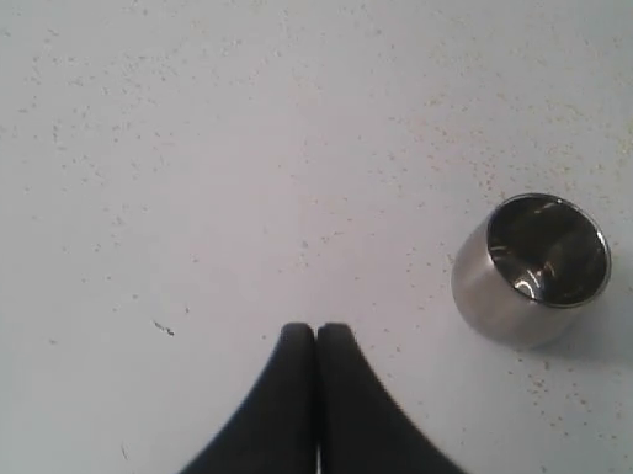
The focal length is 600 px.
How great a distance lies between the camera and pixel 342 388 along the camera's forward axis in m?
0.091

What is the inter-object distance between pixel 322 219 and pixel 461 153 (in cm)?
11.7

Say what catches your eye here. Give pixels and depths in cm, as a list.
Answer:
- small steel cup (530,269): 38.3 cm

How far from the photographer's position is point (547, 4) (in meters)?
0.516

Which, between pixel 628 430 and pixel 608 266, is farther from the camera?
pixel 628 430

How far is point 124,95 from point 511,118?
28.7 centimetres

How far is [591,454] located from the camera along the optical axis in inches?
13.84

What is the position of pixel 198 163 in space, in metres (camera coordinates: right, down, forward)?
(-0.082, -0.051, 0.417)

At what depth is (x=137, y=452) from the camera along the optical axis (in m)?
0.332

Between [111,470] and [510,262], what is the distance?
0.261m

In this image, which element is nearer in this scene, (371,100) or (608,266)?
(608,266)

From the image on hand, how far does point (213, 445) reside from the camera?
0.078 metres

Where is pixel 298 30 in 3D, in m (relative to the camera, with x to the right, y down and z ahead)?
(-0.014, -0.166, 0.480)

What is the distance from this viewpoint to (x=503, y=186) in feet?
1.402

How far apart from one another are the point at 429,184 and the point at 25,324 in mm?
272

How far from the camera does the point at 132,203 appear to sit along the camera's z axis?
0.398m

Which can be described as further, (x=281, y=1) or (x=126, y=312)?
(x=281, y=1)

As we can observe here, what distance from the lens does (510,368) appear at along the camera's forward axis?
0.370m
